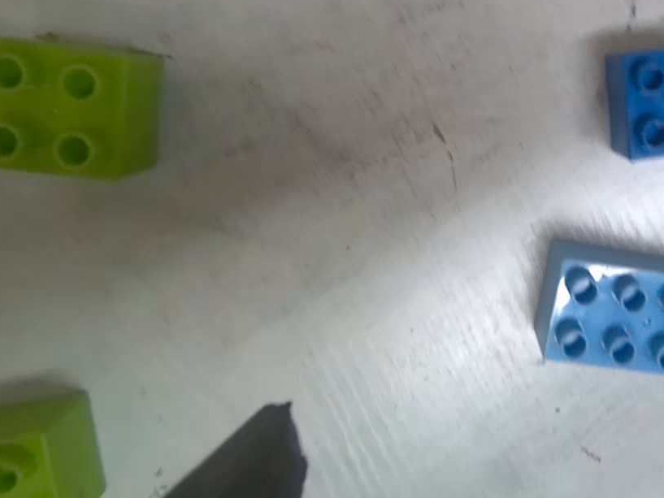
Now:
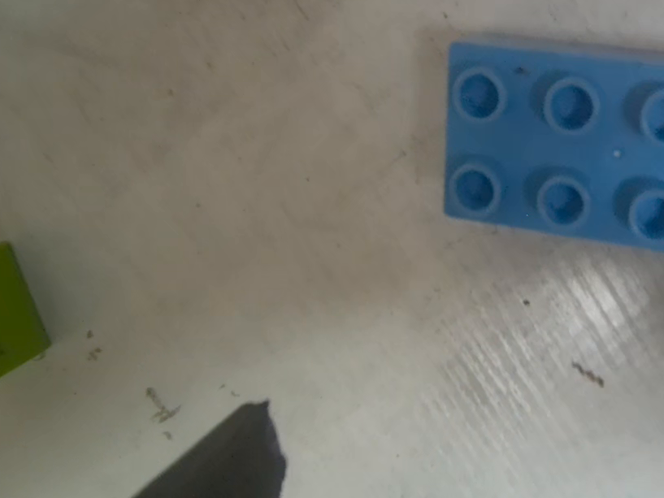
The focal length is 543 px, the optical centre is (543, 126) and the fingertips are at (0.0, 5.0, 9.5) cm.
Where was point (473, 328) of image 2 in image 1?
[518, 432]
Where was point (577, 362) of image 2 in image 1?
[585, 447]
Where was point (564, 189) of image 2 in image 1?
[623, 342]
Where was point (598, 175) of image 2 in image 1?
[640, 334]
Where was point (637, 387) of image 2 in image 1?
[621, 460]
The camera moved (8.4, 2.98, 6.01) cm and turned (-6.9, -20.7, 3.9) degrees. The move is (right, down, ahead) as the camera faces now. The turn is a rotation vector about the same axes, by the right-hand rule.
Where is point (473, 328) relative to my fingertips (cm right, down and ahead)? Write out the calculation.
In image 1: (518, 432)
Lens distortion: small
Without the rotation = (518, 432) rotated by (6.9, 20.7, -3.9) degrees = (735, 359)
Disparity in x = 735 − 473 = 262 px
Pixels from centre = 735 − 543 = 192 px
Depth = (focal length × move right − pixels from centre × move ahead) ÷ disparity = (543 × 8.4 − 192 × 6.01) ÷ 262 = (4561.2 − 1153.92) ÷ 262 = 3407.28 ÷ 262 = 13.0 cm
Right of the camera ≈ -1.7 cm
Down from the camera ≈ 4.5 cm
From the fingertips = (right, down, depth) − fingertips = (-1.7, 4.5, 13.0) − (0.0, 5.0, 9.5) = (-1.7, -0.5, 3.5) cm
If I closed now, would that point be between the fingertips? no
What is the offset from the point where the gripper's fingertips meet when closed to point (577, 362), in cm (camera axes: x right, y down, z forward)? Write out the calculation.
In image 1: (585, 447)
Lens distortion: small
Without the rotation = (585, 447) rotated by (6.9, 20.7, -3.9) degrees = (809, 381)
Disparity in x = 809 − 577 = 232 px
Pixels from centre = 809 − 543 = 266 px
Depth = (focal length × move right − pixels from centre × move ahead) ÷ disparity = (543 × 8.4 − 266 × 6.01) ÷ 232 = (4561.2 − 1598.66) ÷ 232 = 2962.54 ÷ 232 = 12.8 cm
Right of the camera ≈ 0.8 cm
Down from the camera ≈ 5.2 cm
From the fingertips = (right, down, depth) − fingertips = (0.8, 5.2, 12.8) − (0.0, 5.0, 9.5) = (0.8, 0.2, 3.3) cm
If I closed now, would that point be between the fingertips? no
